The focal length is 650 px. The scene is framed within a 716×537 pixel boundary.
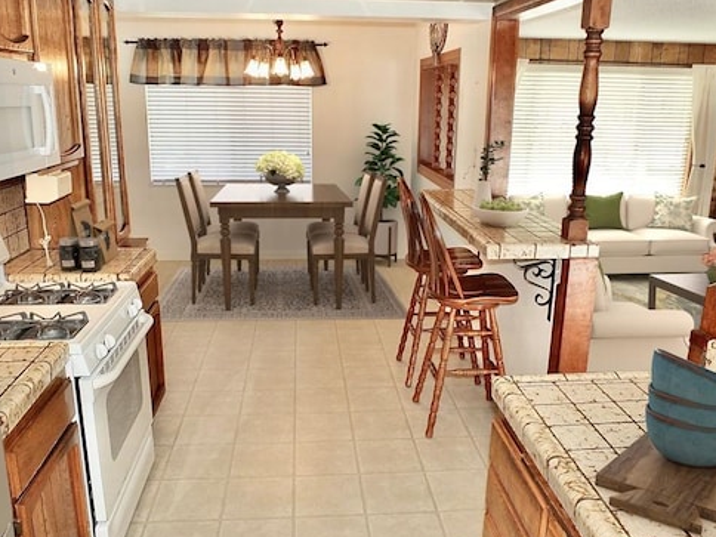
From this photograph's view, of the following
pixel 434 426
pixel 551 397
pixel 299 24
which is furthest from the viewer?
pixel 299 24

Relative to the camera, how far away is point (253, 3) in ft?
12.4

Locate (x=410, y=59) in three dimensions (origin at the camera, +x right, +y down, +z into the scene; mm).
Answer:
(518, -2064, 6473)

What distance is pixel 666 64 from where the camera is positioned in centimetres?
642

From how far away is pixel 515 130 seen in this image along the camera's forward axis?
6432mm

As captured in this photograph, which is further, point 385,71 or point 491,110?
point 385,71

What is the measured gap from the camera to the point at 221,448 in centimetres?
301

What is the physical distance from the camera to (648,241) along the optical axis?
19.5ft

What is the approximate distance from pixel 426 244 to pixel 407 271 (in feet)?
9.46

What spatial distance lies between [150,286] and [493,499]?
197cm

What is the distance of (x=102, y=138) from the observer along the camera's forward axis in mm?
3369

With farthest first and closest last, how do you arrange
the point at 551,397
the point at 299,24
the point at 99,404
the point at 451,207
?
the point at 299,24
the point at 451,207
the point at 99,404
the point at 551,397

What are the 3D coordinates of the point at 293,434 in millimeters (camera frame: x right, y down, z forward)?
(-313, 804, 3156)

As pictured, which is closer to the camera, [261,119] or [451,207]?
[451,207]

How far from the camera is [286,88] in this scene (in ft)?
21.1

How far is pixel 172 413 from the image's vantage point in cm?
334

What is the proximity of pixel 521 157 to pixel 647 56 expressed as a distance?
1.53 metres

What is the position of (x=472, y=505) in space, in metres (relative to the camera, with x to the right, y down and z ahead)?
(0.46, 0.95, 2.61)

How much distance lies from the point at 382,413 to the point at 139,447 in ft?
4.17

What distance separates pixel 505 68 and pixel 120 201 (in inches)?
97.2

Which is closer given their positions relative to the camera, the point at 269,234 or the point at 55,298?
the point at 55,298

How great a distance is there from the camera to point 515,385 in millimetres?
1660

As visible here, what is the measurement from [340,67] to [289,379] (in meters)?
3.69
